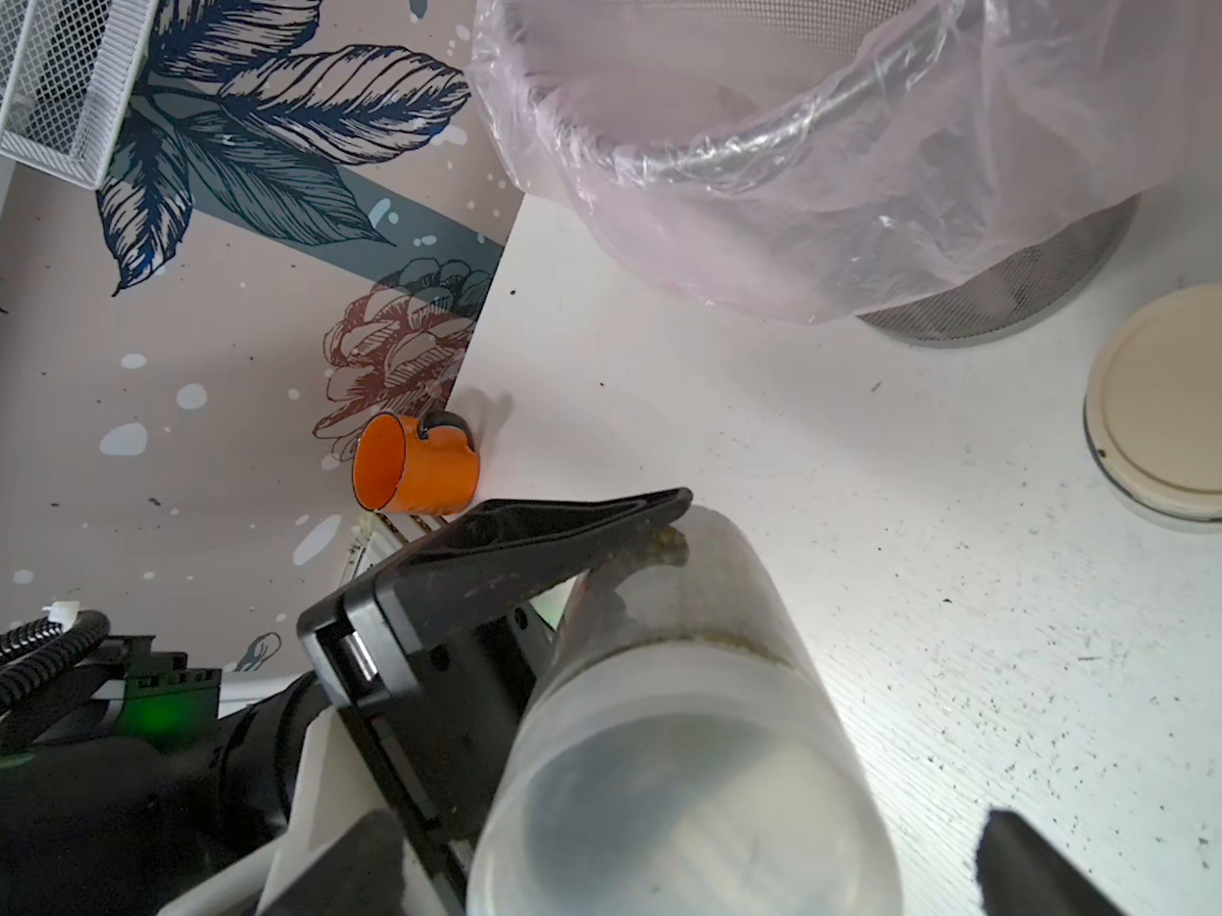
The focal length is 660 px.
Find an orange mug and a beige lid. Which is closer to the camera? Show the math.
Orange mug: at (416, 461), depth ≈ 59.5 cm
Beige lid: at (1220, 392), depth ≈ 24.2 cm
Comparison: 24.2 < 59.5
Closer: beige lid
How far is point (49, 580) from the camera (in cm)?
58.1
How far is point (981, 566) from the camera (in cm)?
38.6
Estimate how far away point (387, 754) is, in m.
0.176
